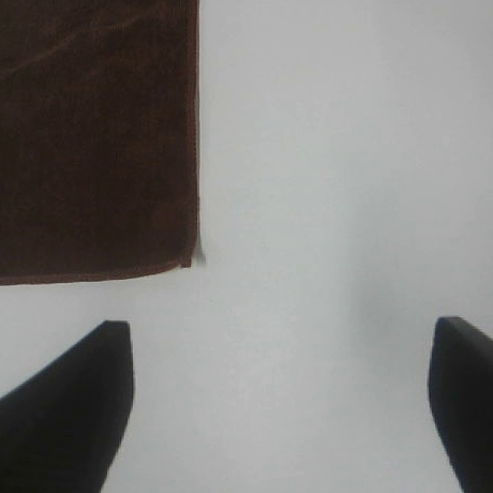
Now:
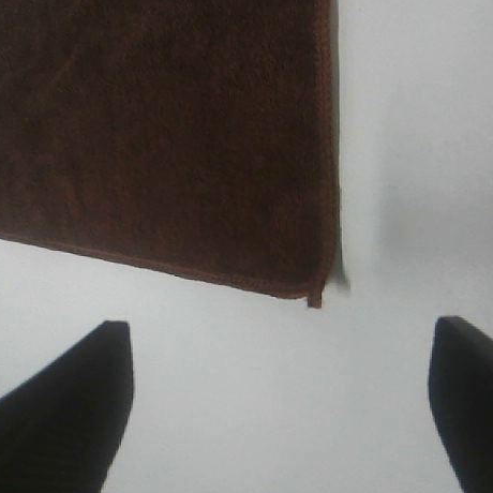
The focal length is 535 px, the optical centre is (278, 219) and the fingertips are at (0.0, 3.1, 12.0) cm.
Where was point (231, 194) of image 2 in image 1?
[115, 209]
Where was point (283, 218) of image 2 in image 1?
[159, 219]
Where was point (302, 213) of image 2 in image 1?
[174, 213]
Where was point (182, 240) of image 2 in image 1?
[64, 253]
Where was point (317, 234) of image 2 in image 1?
[185, 226]
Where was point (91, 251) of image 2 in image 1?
out of view
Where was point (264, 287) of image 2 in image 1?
[140, 272]
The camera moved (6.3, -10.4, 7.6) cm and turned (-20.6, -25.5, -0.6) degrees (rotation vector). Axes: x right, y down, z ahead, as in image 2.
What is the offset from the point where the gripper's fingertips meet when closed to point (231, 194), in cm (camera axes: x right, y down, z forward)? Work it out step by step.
In image 1: (115, 209)
Lens distortion: small
Corrected for the turn = (115, 209) rotated by (20.6, 25.5, 0.6) degrees = (359, 6)
Disparity in y = 6 - 194 = -188 px
Pixels from centre = 6 - 219 = -213 px
Depth = (focal length * move down - pixels from centre * move ahead) / disparity = (535 * (-10.4) - (-213) * 7.6) / (-188) = (-5564 - (-1618.8)) / (-188) = -3945.2 / (-188) = 21.0 cm
Right of the camera = (x - centre x) * depth / focal length = (231 - 278) * 21.0 / 535 = -1.8 cm
Down from the camera = (y - centre y) * depth / focal length = (194 - 219) * 21.0 / 535 = -1.0 cm
From the fingertips = (right, down, depth) - fingertips = (-1.8, -1.0, 21.0) - (0.0, 3.1, 12.0) = (-1.8, -4.1, 9.0) cm
Would the fingertips close on that exact spot? no
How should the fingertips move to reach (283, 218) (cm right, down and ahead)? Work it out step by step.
In image 1: (159, 219)
Lens distortion: small
Corrected for the turn = (159, 219) rotated by (20.6, 25.5, 0.6) degrees = (405, 14)
Disparity in y = 14 - 218 = -204 px
Pixels from centre = 14 - 219 = -205 px
Depth = (focal length * move down - pixels from centre * move ahead) / disparity = (535 * (-10.4) - (-205) * 7.6) / (-204) = (-5564 - (-1558)) / (-204) = -4006 / (-204) = 19.6 cm
Right of the camera = (x - centre x) * depth / focal length = (283 - 278) * 19.6 / 535 = 0.2 cm
Down from the camera = (y - centre y) * depth / focal length = (218 - 219) * 19.6 / 535 = 0.0 cm
From the fingertips = (right, down, depth) - fingertips = (0.2, 0.0, 19.6) - (0.0, 3.1, 12.0) = (0.2, -3.1, 7.6) cm
Would the fingertips close on that exact spot? no
